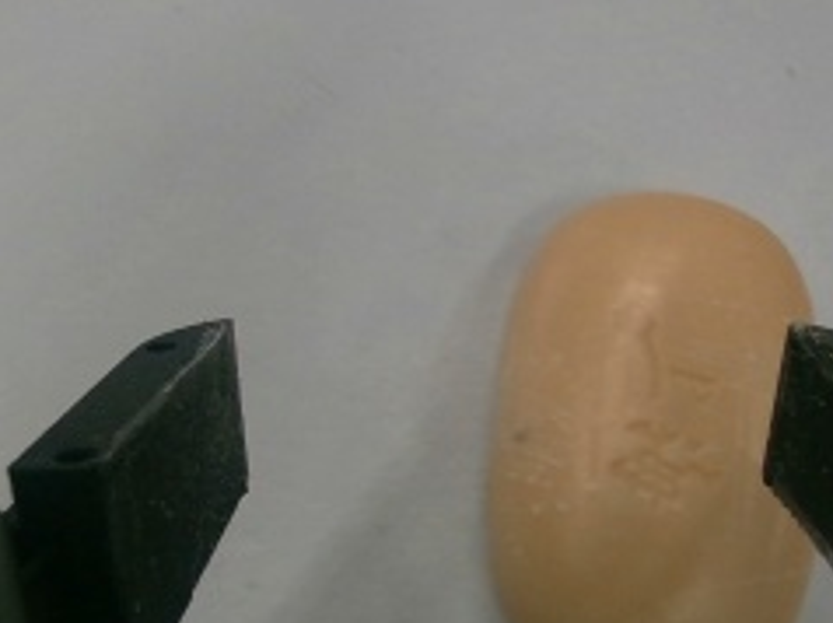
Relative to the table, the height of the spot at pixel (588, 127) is 0.000 metres.
